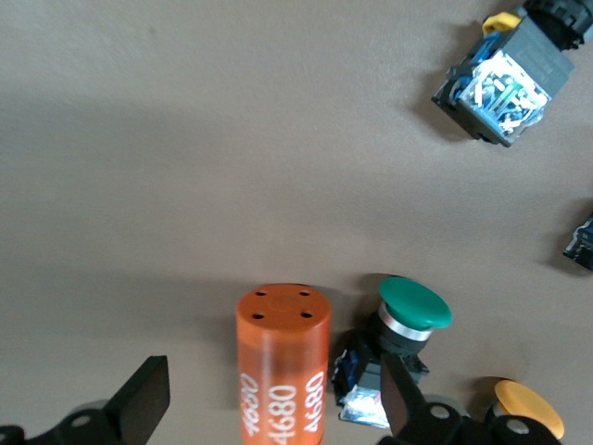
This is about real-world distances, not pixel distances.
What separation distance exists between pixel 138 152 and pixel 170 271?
0.202ft

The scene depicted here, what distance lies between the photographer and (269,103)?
16.6cm

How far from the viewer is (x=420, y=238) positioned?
194mm

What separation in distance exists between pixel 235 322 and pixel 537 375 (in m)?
0.20

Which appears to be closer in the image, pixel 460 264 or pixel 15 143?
pixel 15 143

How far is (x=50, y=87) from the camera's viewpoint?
0.15m

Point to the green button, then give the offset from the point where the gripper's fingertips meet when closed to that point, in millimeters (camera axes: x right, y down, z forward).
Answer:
(412,315), offset (65, -20, 8)

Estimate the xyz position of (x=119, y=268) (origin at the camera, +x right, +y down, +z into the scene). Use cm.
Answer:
(-9.2, 2.1, 18.3)

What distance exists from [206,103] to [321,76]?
0.178 feet

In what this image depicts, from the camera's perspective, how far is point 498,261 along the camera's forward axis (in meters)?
0.20

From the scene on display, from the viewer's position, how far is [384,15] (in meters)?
0.16

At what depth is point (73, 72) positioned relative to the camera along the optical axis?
154 mm

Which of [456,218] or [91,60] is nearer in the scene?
[91,60]

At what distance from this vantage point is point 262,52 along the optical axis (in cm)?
15.9

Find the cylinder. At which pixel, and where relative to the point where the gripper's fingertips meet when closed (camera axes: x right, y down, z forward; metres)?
[283,367], offset (0.003, 0.002, -0.001)

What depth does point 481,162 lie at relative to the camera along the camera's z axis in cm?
18.4

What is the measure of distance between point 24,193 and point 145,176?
0.186 ft

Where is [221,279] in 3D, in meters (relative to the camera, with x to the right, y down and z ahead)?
(-0.041, 0.028, 0.191)
